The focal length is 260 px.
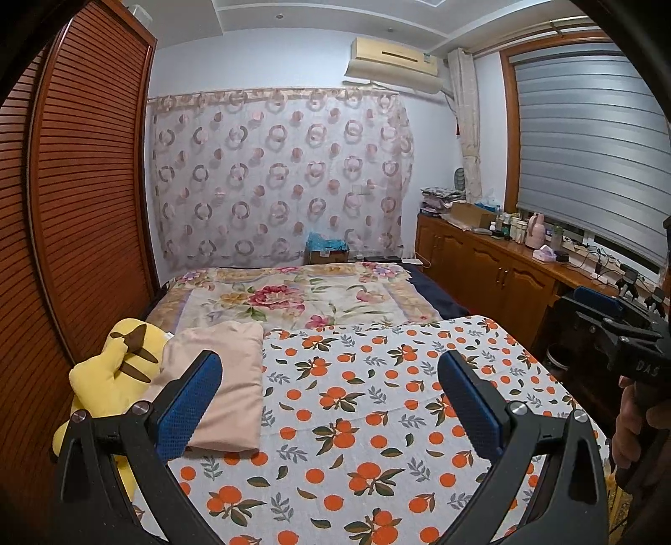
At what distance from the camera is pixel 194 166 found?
164.9 cm

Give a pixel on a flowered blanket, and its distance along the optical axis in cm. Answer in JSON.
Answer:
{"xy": [294, 294], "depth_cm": 115.9}

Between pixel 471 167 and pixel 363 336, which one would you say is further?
pixel 471 167

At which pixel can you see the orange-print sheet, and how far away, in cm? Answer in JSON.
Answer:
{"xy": [378, 419], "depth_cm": 30.0}

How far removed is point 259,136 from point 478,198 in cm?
180.5

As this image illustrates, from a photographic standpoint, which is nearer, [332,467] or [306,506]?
[306,506]

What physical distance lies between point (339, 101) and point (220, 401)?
2.104 m

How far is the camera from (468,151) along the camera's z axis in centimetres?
173.3

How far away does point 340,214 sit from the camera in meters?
2.051

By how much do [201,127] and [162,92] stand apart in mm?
555

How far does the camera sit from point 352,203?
2.035 meters

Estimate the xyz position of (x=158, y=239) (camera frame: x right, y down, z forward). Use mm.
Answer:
(-1409, -382, 1804)

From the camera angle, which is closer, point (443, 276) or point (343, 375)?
point (343, 375)

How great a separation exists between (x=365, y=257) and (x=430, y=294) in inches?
41.27

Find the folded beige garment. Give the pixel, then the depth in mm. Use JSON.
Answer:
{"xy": [227, 390], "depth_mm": 329}

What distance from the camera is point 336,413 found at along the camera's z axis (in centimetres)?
31.0

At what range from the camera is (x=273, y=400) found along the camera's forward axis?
1.066ft

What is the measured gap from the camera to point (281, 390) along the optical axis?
13.50 inches

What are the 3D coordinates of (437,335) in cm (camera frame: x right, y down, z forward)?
(20.6, 9.6, 46.1)

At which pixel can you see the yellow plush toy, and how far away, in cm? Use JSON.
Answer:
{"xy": [113, 369], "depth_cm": 38.4}

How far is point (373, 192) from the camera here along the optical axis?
6.630 feet
